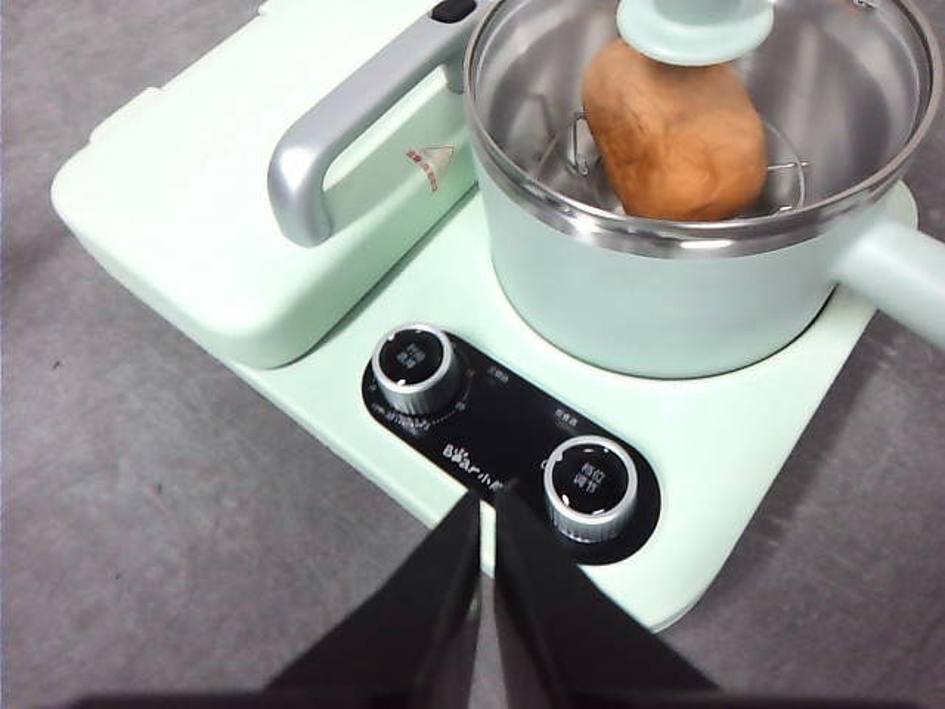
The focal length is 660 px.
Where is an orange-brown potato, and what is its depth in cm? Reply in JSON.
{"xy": [677, 132], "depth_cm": 23.3}
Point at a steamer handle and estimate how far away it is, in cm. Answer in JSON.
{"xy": [434, 40], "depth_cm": 28.5}
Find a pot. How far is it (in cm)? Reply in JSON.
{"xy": [638, 296], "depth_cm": 22.6}
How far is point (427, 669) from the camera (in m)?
0.071
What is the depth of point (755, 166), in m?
0.232
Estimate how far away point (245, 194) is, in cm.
30.6
